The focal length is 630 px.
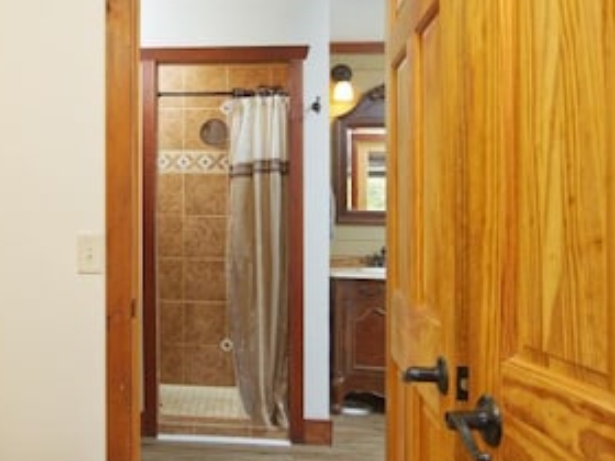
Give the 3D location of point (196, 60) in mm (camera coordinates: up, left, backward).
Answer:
(908, 606, -3286)

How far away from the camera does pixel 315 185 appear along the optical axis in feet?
11.0

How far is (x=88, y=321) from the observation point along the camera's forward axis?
177 centimetres

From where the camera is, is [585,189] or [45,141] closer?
[585,189]

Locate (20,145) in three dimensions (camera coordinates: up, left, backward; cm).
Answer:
(25, 85, -173)

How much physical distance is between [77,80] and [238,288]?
199 cm

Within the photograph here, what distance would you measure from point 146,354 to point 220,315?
0.62 metres

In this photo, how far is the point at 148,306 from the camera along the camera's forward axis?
11.2 ft

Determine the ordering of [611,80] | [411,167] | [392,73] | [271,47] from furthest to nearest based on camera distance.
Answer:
[271,47] → [392,73] → [411,167] → [611,80]

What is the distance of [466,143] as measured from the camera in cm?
99

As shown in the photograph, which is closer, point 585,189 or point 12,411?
point 585,189

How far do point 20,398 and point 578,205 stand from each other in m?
1.61

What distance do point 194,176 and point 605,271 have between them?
323cm

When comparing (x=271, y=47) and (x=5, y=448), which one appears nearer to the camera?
(x=5, y=448)

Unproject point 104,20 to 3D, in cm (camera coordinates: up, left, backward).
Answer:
(62, 60, -175)

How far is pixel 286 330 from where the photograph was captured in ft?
11.3

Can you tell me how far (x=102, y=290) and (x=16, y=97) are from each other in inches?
24.8

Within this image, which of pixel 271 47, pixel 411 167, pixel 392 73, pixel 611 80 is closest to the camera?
pixel 611 80

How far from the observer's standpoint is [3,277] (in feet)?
5.71

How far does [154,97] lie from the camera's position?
3.35 meters

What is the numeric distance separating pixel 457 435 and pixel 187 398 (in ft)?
9.52

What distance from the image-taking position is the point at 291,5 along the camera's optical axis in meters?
3.32

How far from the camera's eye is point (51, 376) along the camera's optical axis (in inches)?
69.5
